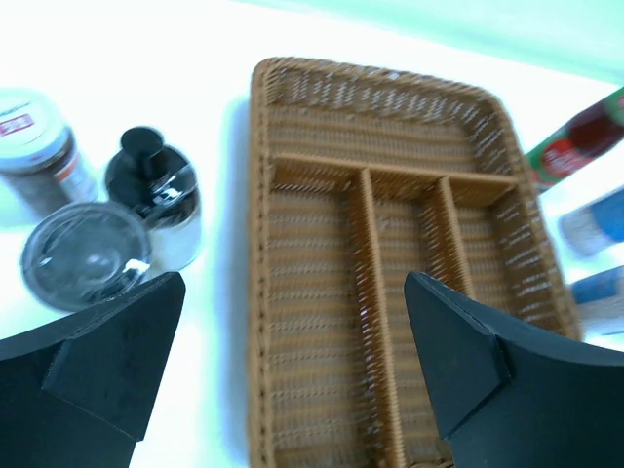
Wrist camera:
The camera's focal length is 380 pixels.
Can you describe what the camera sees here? An empty woven basket with several compartments sits on a bright white surface, with two dark gripper fingers reaching in from the bottom of the view. A few jars and containers stand to its left, and some blurry red and blue items are along the right edge.
Checking: how far is the dark-capped jar near column 151, row 190 from my camera right now? Close to 238 millimetres.
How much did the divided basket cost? The photo can't show that.
How far back from the lens is the spot at pixel column 384, row 448? 282 millimetres or so.
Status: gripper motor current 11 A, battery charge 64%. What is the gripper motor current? 11 A
Work out how far the spot at pixel column 384, row 448 is from the spot at pixel column 549, row 397. The distance is about 258 millimetres.
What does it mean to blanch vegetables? Boil them briefly, then cool them in ice water
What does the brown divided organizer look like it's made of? Woven wicker or a similar material
